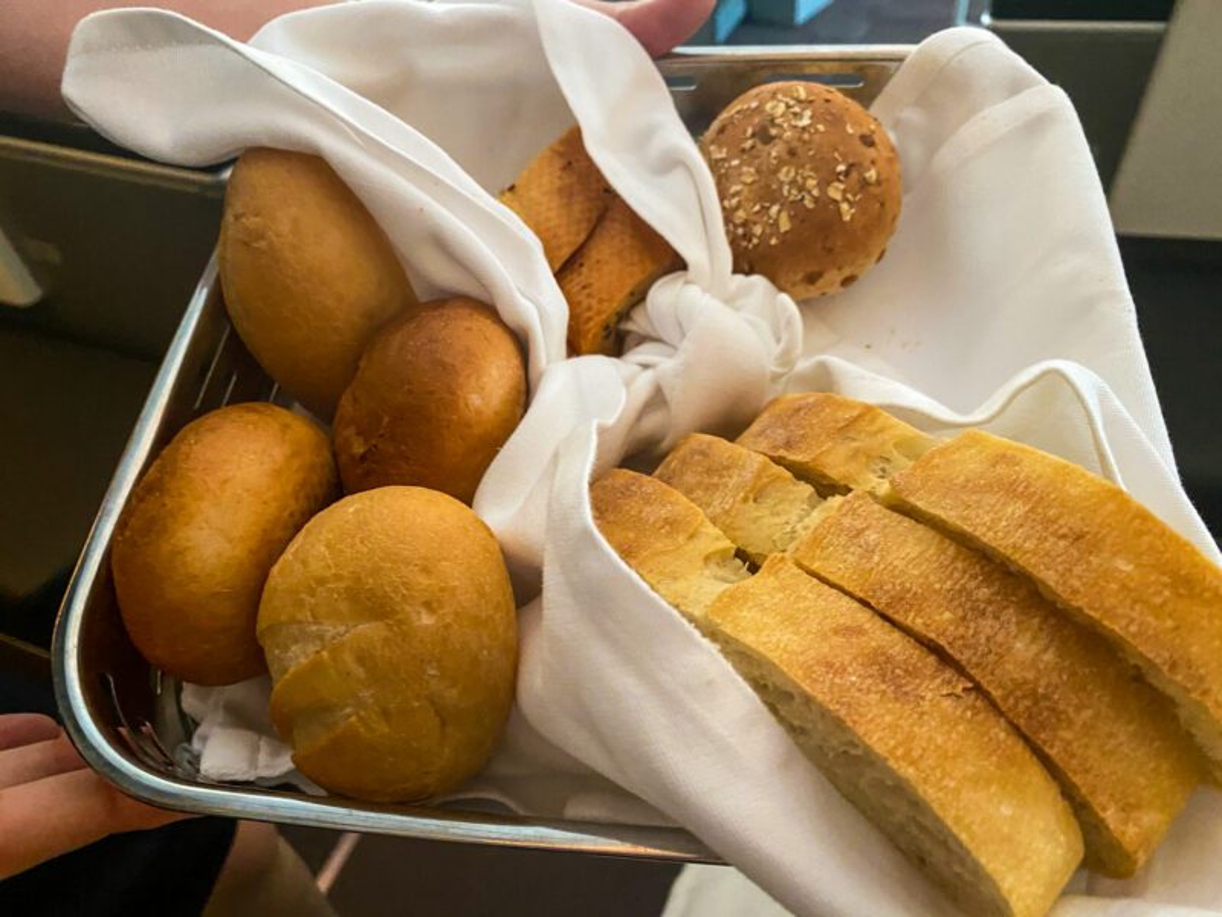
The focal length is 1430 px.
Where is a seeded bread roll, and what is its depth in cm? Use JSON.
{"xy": [804, 185], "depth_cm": 43.4}
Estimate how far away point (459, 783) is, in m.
0.363
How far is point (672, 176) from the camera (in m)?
0.436
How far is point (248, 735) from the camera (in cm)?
38.0
